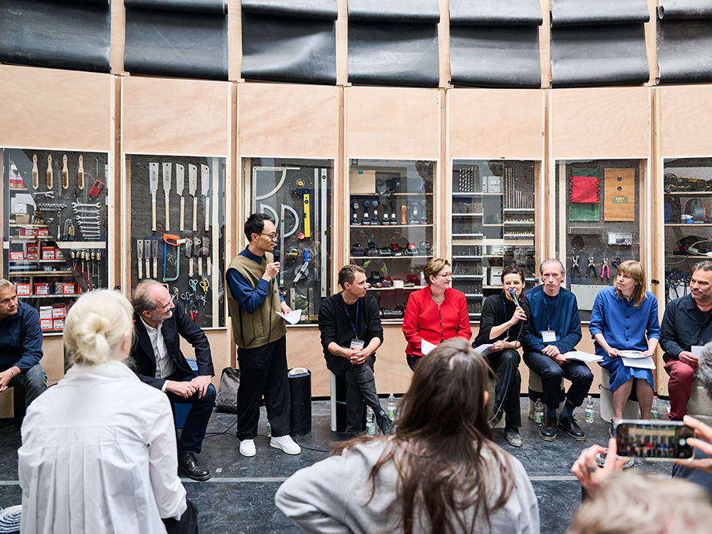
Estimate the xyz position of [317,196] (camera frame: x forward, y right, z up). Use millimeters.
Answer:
(5256, -374, 687)

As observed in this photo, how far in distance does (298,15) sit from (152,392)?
14.7 ft

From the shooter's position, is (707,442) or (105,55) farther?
(105,55)

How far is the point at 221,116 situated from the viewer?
196 inches

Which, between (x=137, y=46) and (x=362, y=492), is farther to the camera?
(x=137, y=46)

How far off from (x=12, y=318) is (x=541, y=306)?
3.99 meters

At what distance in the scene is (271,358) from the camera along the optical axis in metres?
3.89

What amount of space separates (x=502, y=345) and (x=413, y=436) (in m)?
3.01

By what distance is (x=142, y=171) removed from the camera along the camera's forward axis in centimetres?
499

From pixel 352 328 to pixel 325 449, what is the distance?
2.97 feet

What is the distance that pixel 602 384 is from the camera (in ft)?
14.7

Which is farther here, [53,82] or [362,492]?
[53,82]

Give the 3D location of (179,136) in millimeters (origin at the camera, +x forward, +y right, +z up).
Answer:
(4919, -1612, 1191)

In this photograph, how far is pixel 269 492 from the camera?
3.20 m

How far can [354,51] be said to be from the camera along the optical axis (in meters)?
5.26

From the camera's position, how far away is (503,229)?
543 centimetres

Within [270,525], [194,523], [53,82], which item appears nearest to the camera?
[194,523]

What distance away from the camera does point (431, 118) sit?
17.1 ft

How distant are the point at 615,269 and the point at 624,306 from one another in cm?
123

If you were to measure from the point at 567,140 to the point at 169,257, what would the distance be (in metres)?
3.98

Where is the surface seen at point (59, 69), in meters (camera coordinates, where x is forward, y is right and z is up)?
(4.73, -2.60, 1.73)

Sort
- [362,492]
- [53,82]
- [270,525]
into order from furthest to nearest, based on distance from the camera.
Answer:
[53,82] > [270,525] > [362,492]

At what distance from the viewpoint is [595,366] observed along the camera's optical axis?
5.39m
